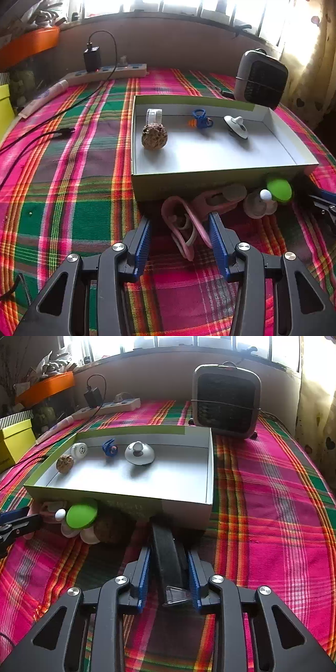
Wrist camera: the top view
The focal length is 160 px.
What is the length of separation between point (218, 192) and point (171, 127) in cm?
12.2

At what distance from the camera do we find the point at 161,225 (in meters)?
0.126

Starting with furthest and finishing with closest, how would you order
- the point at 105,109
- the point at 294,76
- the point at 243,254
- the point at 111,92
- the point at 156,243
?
the point at 294,76 > the point at 111,92 > the point at 105,109 > the point at 156,243 > the point at 243,254

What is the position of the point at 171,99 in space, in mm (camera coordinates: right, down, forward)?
(4, -100, 217)

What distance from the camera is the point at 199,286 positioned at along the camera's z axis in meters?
0.093

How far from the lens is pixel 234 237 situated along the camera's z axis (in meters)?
0.081

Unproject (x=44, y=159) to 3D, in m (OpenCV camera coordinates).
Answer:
(-0.163, -0.014, 0.163)

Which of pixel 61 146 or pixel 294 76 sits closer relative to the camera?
pixel 61 146

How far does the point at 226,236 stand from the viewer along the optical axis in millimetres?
82

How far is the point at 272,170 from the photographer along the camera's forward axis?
5.21 inches

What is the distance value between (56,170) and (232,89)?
0.454 m

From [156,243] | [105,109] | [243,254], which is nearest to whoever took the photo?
[243,254]

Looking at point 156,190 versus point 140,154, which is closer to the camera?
point 156,190

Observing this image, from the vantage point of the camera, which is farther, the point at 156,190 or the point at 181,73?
the point at 181,73

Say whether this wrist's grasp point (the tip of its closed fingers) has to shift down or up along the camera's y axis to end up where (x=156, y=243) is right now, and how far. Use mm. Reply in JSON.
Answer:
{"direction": "down", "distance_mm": 18}

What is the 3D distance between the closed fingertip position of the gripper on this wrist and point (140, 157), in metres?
0.077

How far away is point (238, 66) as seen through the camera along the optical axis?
1.698 ft

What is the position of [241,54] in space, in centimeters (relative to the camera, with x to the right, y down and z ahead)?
(29.1, -47.5, 48.3)

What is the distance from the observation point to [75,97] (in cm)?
28.4

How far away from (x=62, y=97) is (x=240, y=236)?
41.7cm

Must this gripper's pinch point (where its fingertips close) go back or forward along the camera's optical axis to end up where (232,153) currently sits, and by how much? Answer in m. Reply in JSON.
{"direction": "forward", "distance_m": 0.062}

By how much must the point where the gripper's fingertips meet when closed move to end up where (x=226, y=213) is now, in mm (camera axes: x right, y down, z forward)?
(44, 1, 8)

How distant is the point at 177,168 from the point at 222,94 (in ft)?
0.887

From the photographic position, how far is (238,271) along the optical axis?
57mm

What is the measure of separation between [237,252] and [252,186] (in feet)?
0.319

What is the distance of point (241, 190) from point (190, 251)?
69 millimetres

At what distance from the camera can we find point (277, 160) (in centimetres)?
19.4
